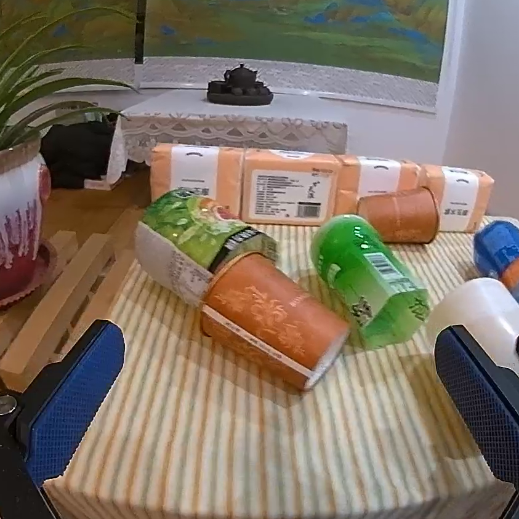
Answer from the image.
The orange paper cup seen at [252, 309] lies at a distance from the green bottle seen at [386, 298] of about 10 centimetres.
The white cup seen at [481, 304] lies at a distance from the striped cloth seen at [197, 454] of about 20 centimetres.
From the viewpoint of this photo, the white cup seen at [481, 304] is 23 centimetres away.
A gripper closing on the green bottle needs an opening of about 6 centimetres.
